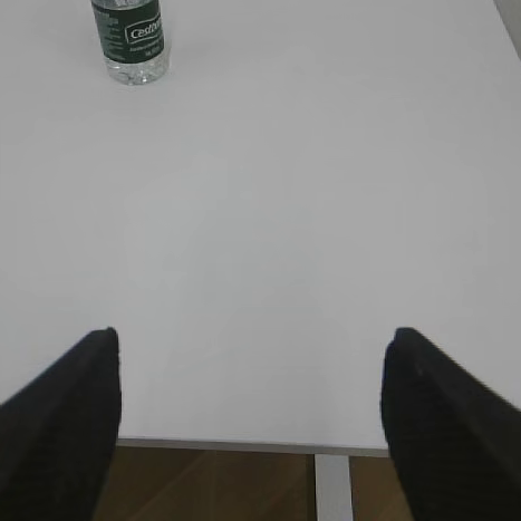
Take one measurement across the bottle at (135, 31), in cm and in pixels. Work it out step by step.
True size ≈ 5.7 cm
Edge pixels: (99, 37), (162, 28)
Size in the image = √((162 - 99)² + (37 - 28)²) = 64 px
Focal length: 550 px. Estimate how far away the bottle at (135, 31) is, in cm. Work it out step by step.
Distance from the camera = focal length × true size / size in the image = 550 × 5.7 / 64 = 49.0 cm
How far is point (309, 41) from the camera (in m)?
0.586
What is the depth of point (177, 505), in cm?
102.8
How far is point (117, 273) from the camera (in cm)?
39.7
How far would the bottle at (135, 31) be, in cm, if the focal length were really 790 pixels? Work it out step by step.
Distance from the camera = focal length × true size / size in the image = 790 × 5.7 / 64 = 70.4 cm
